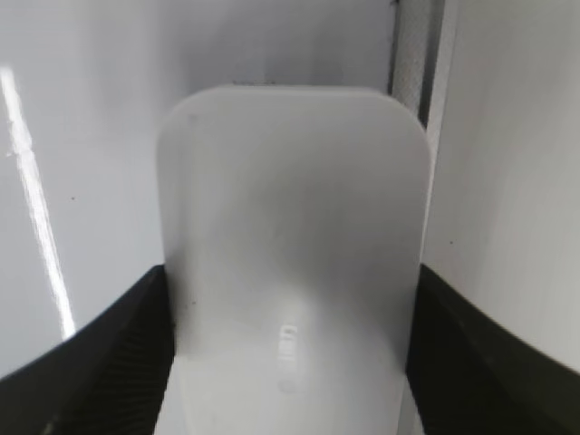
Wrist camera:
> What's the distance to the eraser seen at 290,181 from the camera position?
0.104 meters
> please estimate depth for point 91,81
0.151 meters
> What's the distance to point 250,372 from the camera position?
0.121 meters
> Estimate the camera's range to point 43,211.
0.173 meters
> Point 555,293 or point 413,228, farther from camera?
point 555,293
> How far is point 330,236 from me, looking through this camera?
0.108 meters
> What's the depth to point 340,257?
0.110 meters
